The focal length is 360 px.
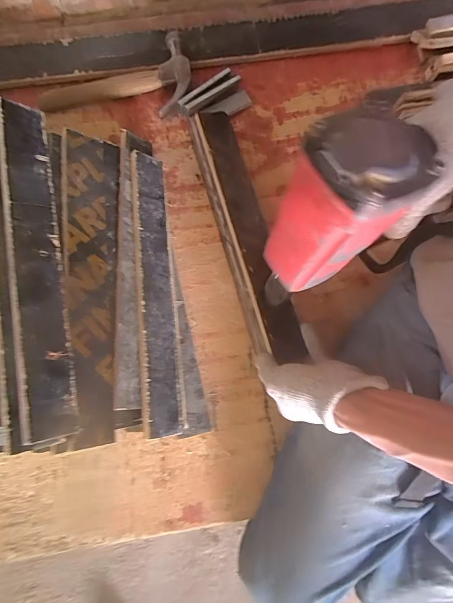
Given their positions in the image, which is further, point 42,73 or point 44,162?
point 42,73

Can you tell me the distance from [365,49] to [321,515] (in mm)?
719

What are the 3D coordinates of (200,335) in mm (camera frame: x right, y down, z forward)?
(-37, 47, 509)

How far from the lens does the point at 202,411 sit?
48.1cm

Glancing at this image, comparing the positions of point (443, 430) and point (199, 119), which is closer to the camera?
point (443, 430)

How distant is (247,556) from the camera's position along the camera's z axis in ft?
1.476

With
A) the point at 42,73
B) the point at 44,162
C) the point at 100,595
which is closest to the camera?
the point at 44,162

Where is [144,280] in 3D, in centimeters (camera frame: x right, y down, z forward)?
(-10.4, -2.7, 45.5)

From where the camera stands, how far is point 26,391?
0.336 m

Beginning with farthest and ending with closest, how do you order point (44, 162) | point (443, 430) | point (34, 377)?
1. point (44, 162)
2. point (34, 377)
3. point (443, 430)

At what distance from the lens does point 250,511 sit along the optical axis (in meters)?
0.470

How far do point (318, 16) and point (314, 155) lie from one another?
57.3 centimetres

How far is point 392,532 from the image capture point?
0.412 metres

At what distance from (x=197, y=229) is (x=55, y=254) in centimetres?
21.5

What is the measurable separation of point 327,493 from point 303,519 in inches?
1.71

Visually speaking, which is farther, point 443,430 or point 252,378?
point 252,378

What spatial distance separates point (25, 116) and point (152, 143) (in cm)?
19.6

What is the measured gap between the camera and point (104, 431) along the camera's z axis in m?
0.396

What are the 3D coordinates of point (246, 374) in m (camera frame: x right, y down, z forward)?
(0.027, 0.102, 0.502)

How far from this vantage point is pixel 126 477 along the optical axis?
0.472 meters

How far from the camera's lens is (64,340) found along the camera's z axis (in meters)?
0.373

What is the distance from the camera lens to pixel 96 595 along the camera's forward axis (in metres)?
1.006

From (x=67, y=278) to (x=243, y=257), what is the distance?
8.37 inches
